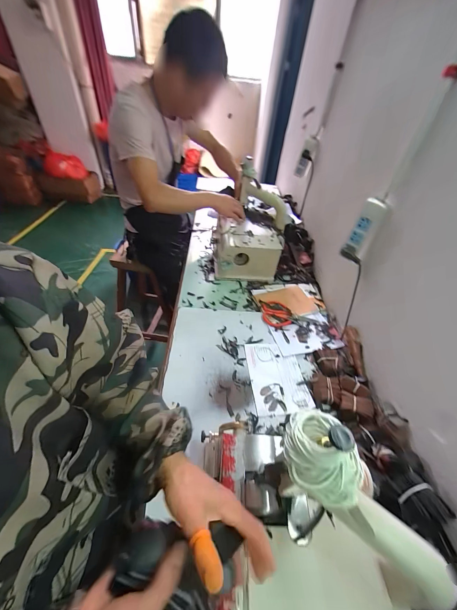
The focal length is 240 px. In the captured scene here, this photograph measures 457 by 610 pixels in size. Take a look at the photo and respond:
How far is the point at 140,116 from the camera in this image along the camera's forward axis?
2.476 feet

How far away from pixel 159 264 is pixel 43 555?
0.991 meters

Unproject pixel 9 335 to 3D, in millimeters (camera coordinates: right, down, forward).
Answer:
(-176, 24, 193)

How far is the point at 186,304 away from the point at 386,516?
2.264ft

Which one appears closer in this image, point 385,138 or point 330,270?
point 330,270

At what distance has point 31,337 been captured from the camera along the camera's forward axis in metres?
0.207

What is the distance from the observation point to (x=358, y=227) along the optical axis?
2.159ft

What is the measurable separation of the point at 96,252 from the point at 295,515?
2591mm

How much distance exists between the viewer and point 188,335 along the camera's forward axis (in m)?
0.736

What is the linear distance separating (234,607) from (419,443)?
0.431 meters

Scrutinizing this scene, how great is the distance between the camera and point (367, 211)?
62.2 cm

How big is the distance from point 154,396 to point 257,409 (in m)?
0.341

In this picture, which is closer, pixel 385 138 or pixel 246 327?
pixel 246 327

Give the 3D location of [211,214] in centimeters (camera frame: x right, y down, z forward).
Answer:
(-9.6, -49.7, 133.6)

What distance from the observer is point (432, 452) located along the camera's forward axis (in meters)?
0.461

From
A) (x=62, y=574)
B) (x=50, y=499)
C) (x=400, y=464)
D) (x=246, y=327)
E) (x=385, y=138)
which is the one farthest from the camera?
(x=385, y=138)

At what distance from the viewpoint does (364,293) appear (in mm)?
722

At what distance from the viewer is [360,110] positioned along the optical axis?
955 mm

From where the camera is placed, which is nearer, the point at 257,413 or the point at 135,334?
the point at 135,334

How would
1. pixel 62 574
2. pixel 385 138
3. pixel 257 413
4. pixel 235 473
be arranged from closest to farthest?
pixel 62 574 < pixel 235 473 < pixel 257 413 < pixel 385 138

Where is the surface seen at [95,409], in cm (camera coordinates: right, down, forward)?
(-17.2, 13.4, 31.0)

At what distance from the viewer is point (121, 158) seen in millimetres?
772

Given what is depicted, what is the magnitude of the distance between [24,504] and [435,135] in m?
0.878
